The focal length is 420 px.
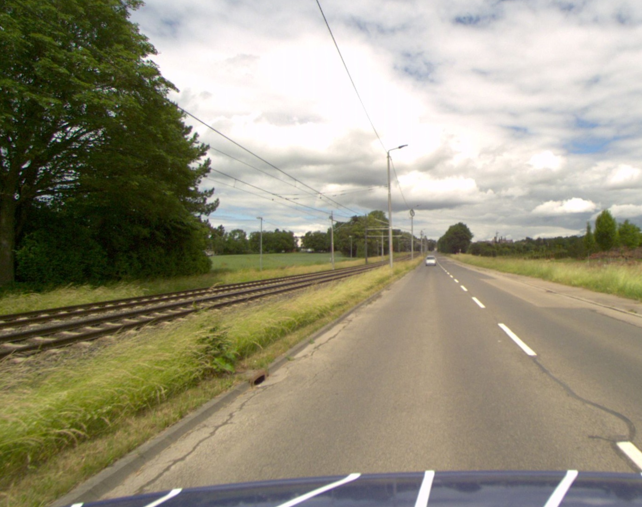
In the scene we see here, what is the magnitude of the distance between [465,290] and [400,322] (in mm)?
8500

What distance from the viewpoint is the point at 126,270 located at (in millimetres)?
32132

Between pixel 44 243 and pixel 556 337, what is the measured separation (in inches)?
1039

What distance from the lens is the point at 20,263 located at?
25811 mm

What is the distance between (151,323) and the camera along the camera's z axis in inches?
549

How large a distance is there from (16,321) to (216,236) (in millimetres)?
29719

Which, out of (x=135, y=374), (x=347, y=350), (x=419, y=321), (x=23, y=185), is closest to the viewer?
(x=135, y=374)

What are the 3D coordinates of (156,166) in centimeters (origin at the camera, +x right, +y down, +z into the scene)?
(-773, -438, 2444)

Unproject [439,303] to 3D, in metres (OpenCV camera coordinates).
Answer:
(4.09, 1.71, 13.73)

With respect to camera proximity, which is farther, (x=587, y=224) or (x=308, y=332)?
(x=587, y=224)

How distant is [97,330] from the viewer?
42.0 ft

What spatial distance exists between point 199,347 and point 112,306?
46.4ft

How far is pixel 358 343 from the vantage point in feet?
27.8

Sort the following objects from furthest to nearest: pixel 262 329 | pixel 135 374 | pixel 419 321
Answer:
1. pixel 419 321
2. pixel 262 329
3. pixel 135 374

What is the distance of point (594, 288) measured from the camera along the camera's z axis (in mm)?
15508

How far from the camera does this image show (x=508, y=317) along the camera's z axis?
399 inches

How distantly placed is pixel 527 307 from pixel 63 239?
24934 mm

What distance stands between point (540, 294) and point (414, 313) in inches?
301

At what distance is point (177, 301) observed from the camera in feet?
63.8

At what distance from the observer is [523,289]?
720 inches

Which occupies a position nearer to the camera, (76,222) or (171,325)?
(171,325)

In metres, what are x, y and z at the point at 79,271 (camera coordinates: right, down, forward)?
(-12.97, 1.09, 28.55)

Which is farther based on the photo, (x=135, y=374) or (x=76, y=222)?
(x=76, y=222)
